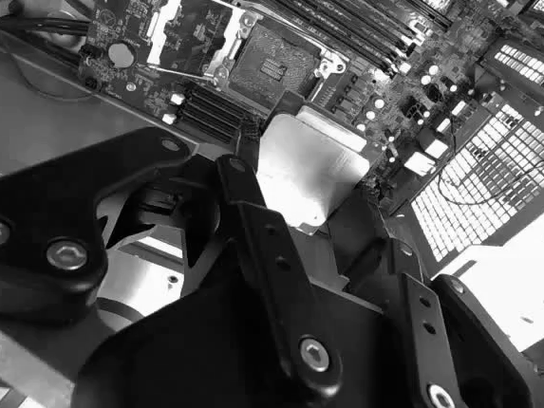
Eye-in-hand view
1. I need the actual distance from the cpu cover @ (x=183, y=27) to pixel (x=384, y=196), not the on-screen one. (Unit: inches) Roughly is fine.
9
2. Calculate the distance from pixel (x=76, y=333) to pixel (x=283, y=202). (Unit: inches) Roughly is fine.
4
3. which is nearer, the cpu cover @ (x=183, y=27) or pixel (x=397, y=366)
pixel (x=397, y=366)
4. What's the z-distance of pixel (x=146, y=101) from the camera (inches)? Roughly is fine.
13
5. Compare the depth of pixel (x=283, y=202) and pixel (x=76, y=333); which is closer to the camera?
pixel (x=76, y=333)
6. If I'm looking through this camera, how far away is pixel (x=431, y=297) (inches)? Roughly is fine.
4
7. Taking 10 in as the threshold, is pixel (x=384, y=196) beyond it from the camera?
yes
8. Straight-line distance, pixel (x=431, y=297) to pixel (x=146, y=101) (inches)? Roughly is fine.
12
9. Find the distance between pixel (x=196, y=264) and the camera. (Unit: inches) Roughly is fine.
4
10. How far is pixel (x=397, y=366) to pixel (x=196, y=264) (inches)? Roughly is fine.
2
